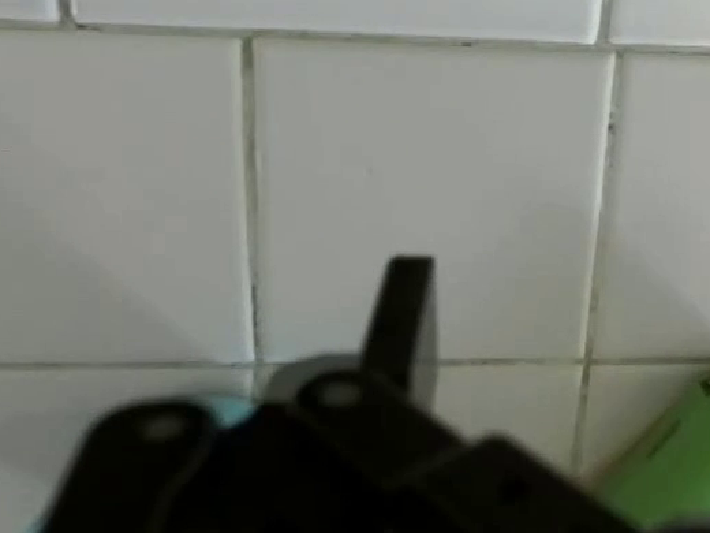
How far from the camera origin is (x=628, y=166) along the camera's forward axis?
0.307 metres

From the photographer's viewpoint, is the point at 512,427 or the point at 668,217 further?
the point at 512,427

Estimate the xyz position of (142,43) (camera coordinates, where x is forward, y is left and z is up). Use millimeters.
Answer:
(296, 60, 64)

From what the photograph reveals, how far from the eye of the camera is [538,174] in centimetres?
30.9

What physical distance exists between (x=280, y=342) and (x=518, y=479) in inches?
9.74

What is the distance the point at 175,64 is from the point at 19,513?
0.168 meters

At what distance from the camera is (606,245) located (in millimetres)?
320

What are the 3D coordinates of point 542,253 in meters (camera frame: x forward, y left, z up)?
(0.321, -0.061, 0.004)

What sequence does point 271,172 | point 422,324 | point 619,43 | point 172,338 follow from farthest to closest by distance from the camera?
point 172,338 → point 271,172 → point 619,43 → point 422,324

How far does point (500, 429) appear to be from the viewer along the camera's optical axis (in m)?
0.351

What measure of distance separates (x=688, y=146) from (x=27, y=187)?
20.2cm

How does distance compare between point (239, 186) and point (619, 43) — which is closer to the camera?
point (619, 43)

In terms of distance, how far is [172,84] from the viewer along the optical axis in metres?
0.301

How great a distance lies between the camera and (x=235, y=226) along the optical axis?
0.320 m

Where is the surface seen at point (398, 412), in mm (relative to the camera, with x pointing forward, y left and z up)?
(114, -5, -16)

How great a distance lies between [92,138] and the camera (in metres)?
0.309

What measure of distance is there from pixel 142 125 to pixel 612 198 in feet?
0.477

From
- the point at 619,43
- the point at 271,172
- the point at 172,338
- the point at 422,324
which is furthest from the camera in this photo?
the point at 172,338

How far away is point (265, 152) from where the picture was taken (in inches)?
12.18

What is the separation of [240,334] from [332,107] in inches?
3.25

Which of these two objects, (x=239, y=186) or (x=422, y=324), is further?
(x=239, y=186)

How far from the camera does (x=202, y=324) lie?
1.101 feet

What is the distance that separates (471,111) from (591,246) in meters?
0.061
